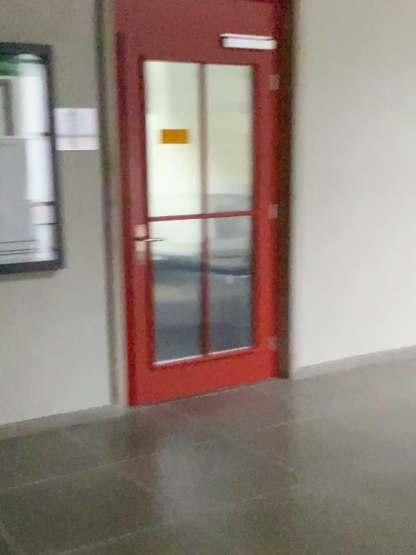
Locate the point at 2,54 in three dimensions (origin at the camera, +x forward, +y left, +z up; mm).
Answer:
(3921, 1011, 1091)

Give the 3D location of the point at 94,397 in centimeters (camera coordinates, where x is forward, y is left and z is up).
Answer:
(441, 64, -67)

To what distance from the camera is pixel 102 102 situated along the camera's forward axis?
4.24 metres

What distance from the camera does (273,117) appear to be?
4.92 meters

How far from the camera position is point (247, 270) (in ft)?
16.2

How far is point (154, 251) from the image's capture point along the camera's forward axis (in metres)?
4.91

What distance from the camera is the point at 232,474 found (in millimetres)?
3612

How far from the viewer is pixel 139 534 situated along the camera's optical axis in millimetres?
3029

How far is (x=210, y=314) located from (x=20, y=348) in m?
1.29

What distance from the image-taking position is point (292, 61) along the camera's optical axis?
16.1 ft

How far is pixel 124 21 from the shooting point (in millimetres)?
4310

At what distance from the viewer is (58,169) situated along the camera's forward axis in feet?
13.6

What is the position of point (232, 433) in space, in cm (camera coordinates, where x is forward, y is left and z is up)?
(415, -13, -83)

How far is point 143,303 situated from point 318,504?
5.46 ft

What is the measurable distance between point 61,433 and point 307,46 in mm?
2760
